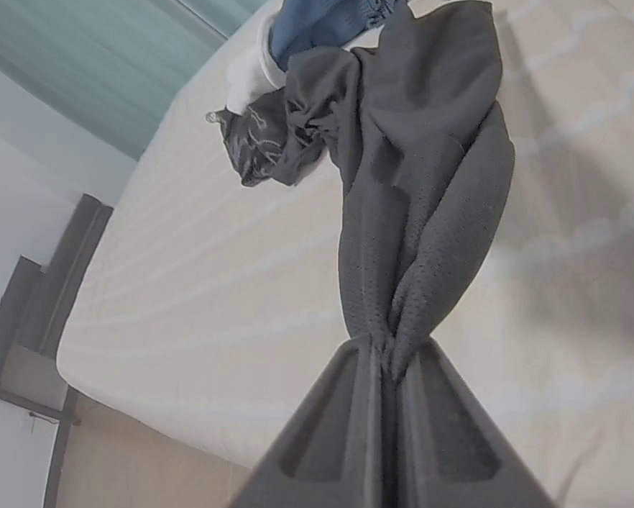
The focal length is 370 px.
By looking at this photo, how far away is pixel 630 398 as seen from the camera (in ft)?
0.434

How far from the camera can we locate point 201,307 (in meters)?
0.510

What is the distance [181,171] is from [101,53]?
1.843m

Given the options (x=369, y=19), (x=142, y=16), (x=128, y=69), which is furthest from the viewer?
(x=128, y=69)

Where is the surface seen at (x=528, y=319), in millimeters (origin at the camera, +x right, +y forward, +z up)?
(110, 183, -40)

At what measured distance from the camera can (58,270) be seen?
8.220ft

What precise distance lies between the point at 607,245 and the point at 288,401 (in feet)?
0.843

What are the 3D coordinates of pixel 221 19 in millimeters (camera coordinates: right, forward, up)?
(-562, 1724, 1208)

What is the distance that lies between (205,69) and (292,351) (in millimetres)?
1627

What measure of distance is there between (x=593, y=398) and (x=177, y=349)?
49.3cm

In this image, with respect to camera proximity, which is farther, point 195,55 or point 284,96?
point 195,55

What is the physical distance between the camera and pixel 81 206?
2.694 m

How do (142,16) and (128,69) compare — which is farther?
(128,69)

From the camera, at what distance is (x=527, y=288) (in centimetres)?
18.9

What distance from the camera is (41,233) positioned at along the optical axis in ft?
8.670

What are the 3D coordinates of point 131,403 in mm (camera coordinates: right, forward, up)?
(-304, 602, -256)

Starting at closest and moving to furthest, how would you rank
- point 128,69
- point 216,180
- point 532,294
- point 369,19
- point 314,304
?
point 532,294 → point 314,304 → point 369,19 → point 216,180 → point 128,69

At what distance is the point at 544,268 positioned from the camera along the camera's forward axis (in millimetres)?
184

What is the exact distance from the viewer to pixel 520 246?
0.655 feet

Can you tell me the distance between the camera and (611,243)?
0.157 meters

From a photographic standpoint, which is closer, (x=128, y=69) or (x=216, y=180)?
(x=216, y=180)

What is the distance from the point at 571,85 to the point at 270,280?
330 millimetres

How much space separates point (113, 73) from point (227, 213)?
7.603 ft
